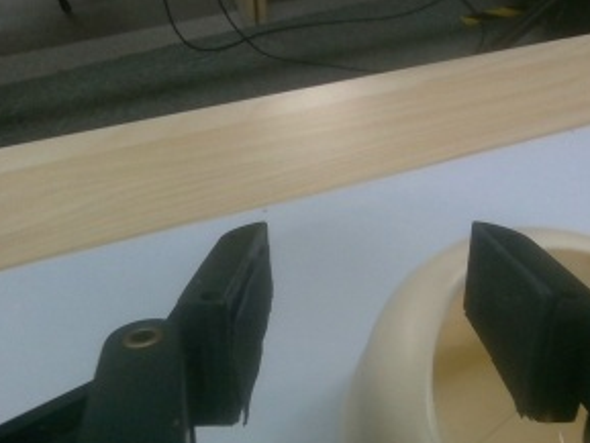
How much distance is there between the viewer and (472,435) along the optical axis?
17.6cm

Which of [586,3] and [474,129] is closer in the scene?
[474,129]

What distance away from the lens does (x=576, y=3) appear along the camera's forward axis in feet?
4.004

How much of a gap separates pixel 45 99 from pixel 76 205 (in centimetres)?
114.2

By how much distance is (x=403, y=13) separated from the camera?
57.58 inches

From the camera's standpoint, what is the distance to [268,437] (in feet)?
0.576

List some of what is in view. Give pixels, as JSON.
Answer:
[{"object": "cup", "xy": [505, 390]}]

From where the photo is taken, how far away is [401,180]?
0.245 metres

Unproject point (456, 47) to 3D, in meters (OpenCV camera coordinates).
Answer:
(0.516, -0.554, 1.384)

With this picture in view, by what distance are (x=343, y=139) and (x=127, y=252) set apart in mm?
150

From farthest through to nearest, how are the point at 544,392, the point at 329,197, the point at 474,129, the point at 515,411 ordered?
the point at 474,129, the point at 329,197, the point at 515,411, the point at 544,392

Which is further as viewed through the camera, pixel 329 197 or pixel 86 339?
pixel 329 197

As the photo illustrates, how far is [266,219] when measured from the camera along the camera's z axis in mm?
230

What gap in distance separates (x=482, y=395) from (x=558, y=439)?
35 mm

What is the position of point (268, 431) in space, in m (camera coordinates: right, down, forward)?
(-0.010, 0.084, 0.177)

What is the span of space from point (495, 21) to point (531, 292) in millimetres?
1676

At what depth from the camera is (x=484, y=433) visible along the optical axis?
0.176 meters

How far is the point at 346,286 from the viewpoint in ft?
0.690
